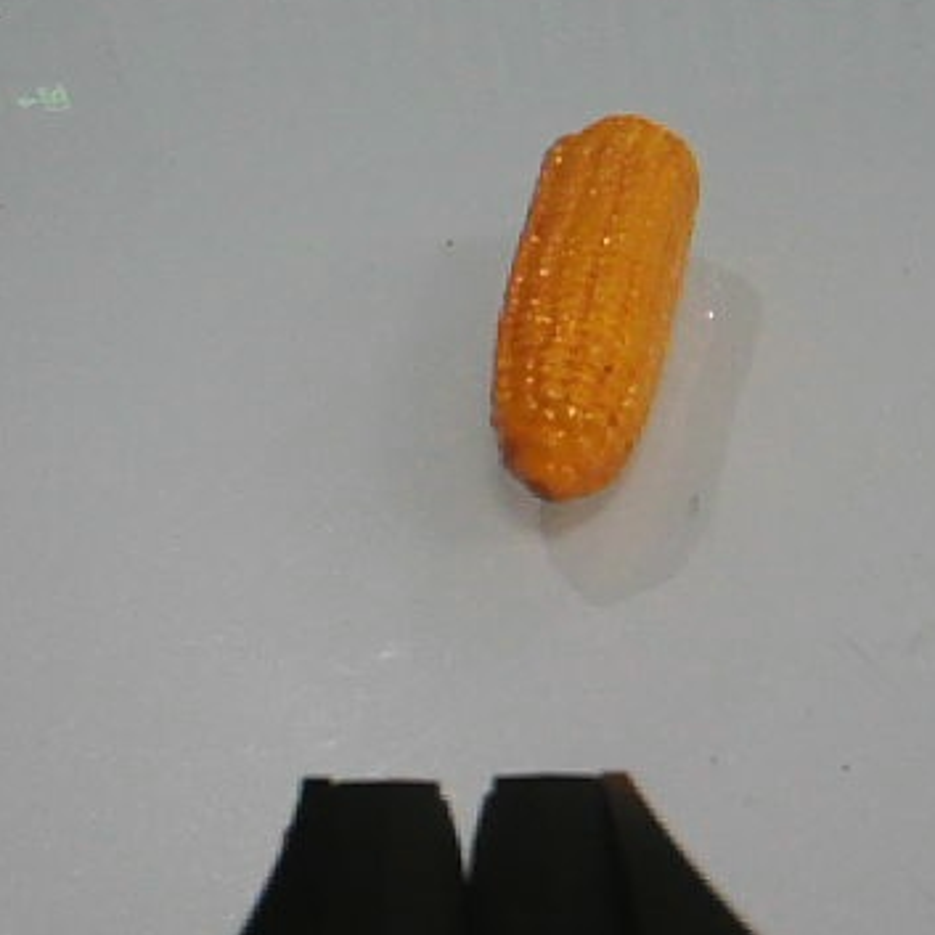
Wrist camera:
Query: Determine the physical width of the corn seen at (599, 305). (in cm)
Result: It measures about 4.3 cm.
